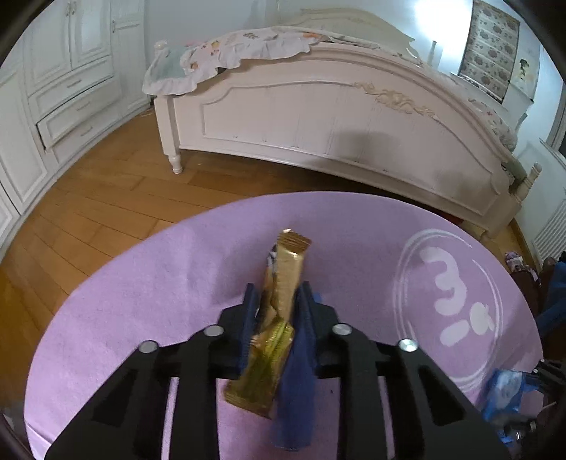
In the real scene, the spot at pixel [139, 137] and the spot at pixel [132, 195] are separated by 74.6 centimeters, point to point.
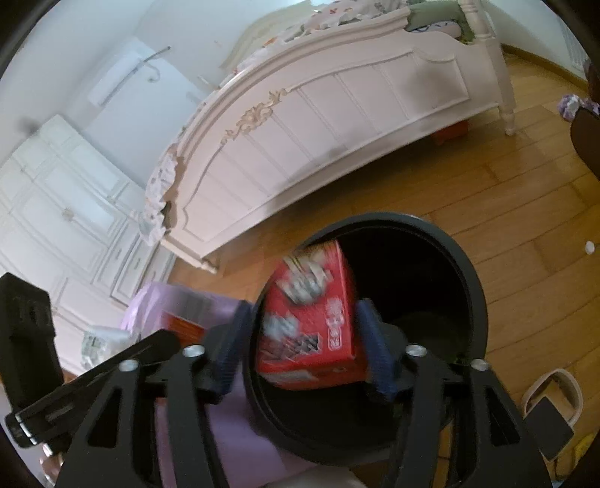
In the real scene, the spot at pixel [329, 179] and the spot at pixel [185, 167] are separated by 62.0 centimeters, point to point.
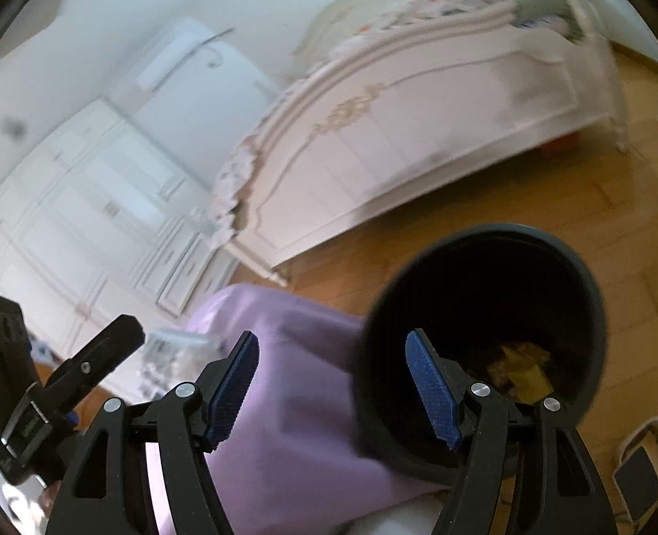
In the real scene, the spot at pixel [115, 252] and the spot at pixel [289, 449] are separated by 239.2 centimeters, point to point.
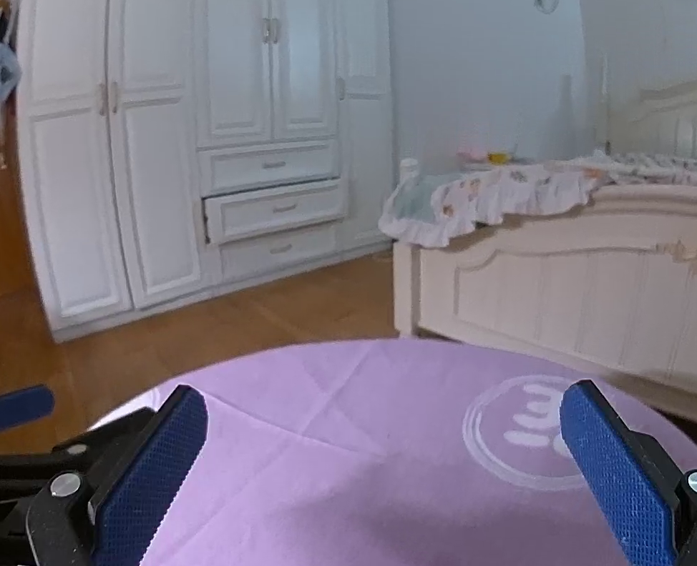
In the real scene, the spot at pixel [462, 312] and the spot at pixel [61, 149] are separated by 173.9 centimeters, point to point.
